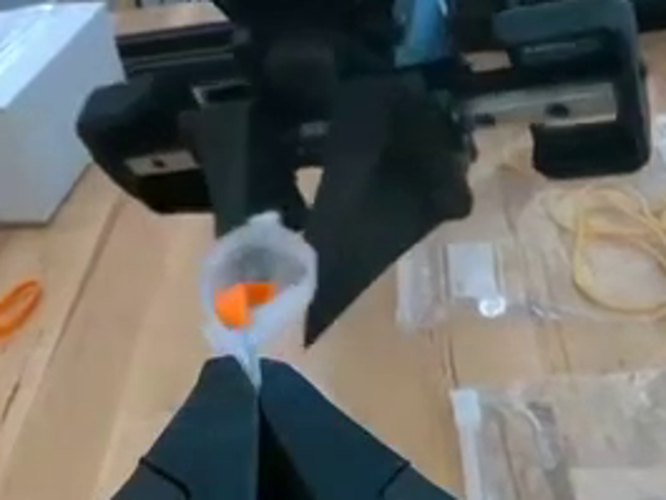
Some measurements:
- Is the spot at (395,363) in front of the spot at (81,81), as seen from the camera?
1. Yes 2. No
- 1
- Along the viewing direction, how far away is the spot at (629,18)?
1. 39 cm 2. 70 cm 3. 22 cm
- 3
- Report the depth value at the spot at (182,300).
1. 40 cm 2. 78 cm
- 1
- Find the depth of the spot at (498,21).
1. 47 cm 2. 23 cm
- 2
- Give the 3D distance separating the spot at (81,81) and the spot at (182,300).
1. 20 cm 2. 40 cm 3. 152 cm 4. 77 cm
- 1
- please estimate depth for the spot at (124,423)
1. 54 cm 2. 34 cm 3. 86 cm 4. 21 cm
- 2
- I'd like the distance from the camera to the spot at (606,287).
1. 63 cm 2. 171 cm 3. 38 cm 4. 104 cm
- 3
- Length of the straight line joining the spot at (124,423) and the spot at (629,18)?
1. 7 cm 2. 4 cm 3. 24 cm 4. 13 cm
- 3
